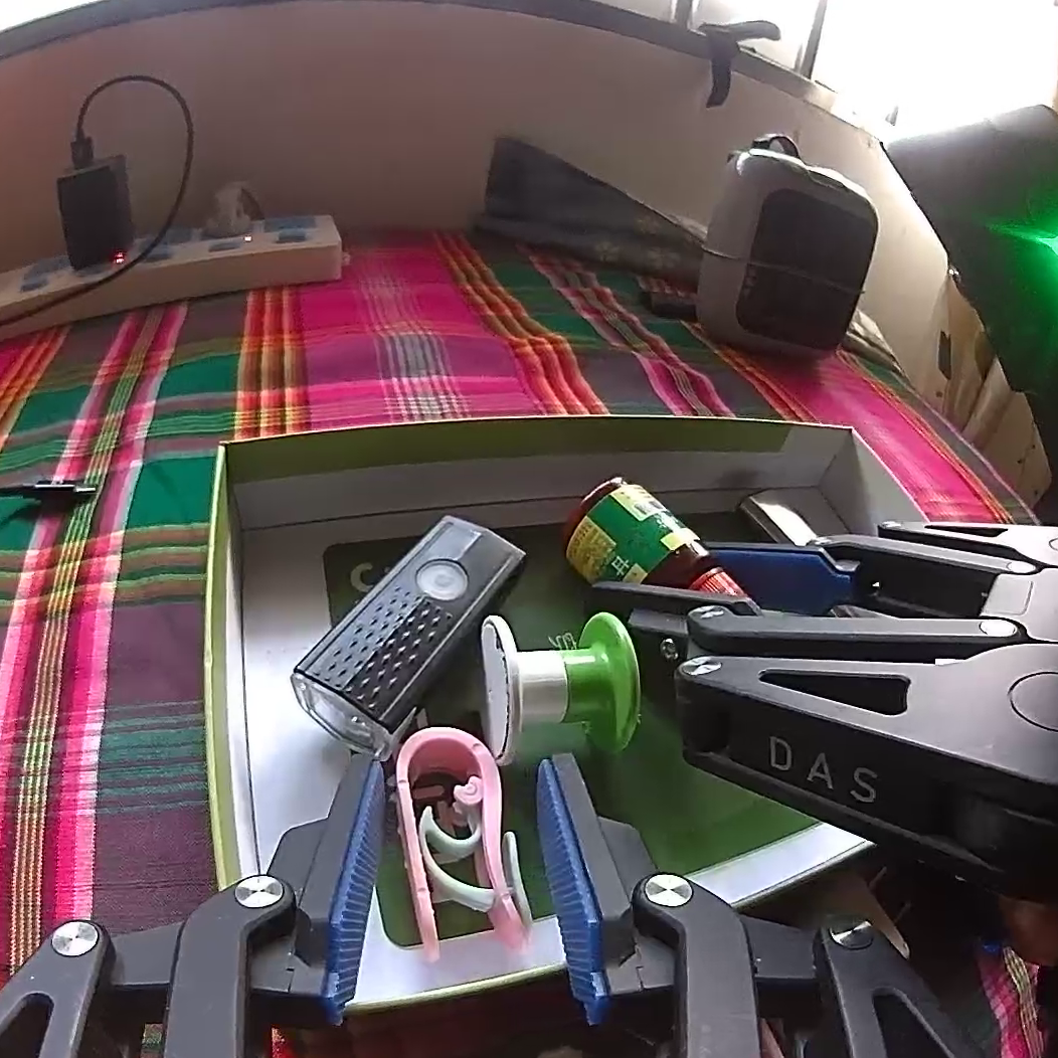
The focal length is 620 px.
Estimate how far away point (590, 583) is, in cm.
17.3
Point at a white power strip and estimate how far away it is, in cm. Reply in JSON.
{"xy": [155, 272], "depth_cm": 28.9}
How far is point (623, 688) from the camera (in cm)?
13.1
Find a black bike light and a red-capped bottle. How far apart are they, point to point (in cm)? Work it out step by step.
Black bike light: pixel (406, 624), depth ~ 14.1 cm
Red-capped bottle: pixel (632, 538), depth ~ 16.0 cm
Gap in the image plane ~ 6.2 cm
Depth gap = 16.0 - 14.1 = 1.9 cm
Total distance = sqrt(gap in the image plane**2 + depth gap**2) = sqrt(6.2**2 + 1.9**2) = 6.5 cm
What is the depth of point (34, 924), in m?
0.107
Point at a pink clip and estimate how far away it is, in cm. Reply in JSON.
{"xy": [489, 837], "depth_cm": 11.7}
